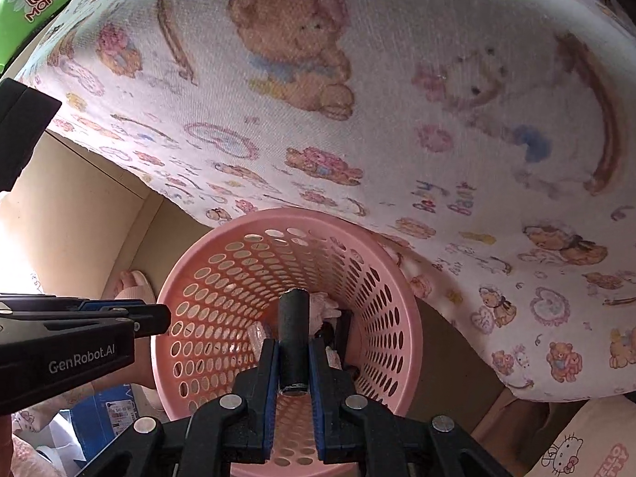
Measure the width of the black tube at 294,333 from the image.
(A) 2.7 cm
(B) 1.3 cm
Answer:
(B) 1.3 cm
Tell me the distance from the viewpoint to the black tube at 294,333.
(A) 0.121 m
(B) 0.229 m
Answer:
(A) 0.121 m
